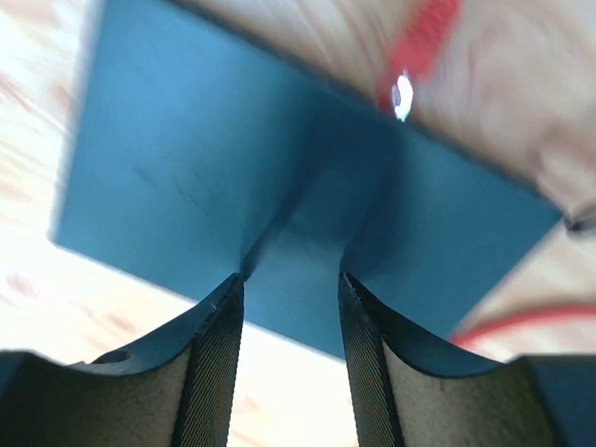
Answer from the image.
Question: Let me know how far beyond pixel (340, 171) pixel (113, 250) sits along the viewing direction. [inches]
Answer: 0.8

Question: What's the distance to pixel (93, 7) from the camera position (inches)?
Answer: 5.2

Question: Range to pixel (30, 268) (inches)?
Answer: 7.6

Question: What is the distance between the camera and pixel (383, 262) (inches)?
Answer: 5.7

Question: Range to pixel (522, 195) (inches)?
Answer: 5.0

